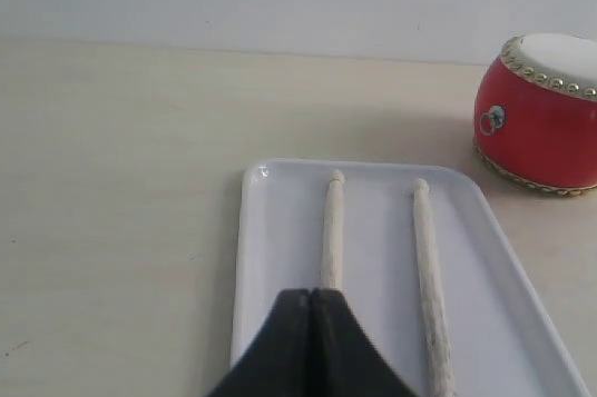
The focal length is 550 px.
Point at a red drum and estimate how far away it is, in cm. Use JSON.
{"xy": [563, 110], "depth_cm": 42.7}
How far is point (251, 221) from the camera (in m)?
0.403
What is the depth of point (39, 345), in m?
0.306
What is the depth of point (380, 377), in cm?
8.2
